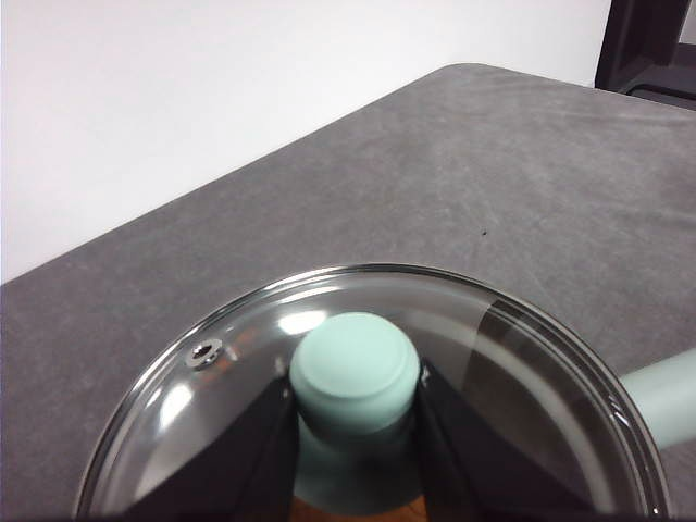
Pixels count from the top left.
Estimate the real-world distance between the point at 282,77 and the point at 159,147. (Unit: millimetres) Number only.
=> 164
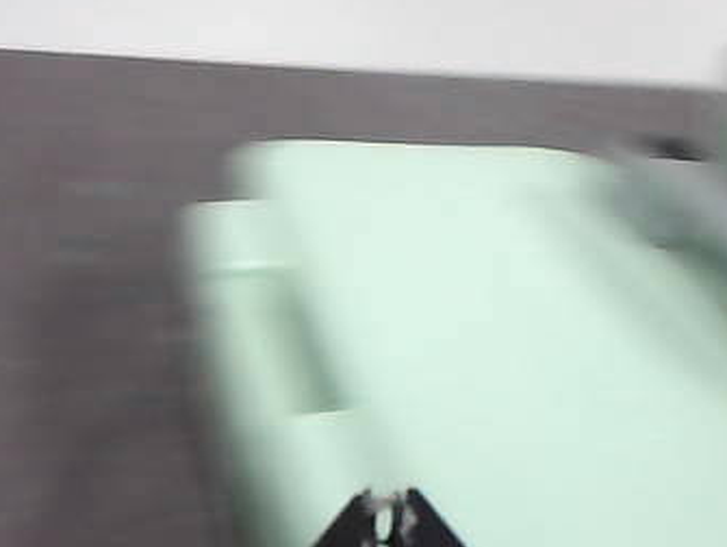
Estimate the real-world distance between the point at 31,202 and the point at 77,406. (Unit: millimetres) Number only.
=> 163
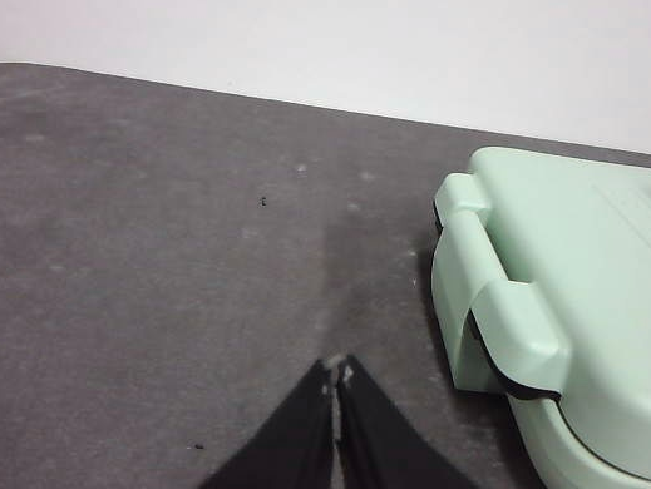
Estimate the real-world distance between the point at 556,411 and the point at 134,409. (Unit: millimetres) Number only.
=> 185
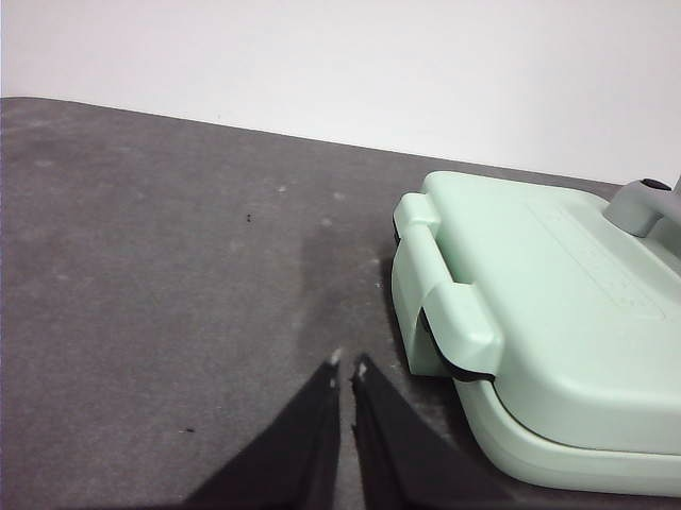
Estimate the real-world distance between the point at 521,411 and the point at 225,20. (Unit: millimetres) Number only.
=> 595
